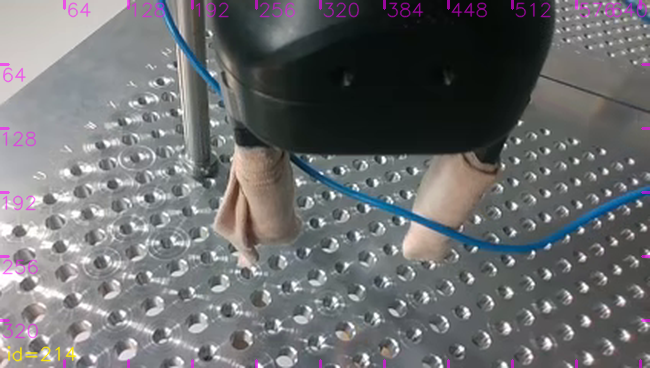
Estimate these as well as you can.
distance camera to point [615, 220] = 27.9 centimetres
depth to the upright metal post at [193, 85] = 20.5 centimetres
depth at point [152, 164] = 24.5 centimetres
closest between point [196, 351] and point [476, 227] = Point [196, 351]
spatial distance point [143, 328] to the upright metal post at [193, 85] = 10.6 centimetres
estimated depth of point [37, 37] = 29.3 centimetres
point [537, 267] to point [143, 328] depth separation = 5.5 centimetres
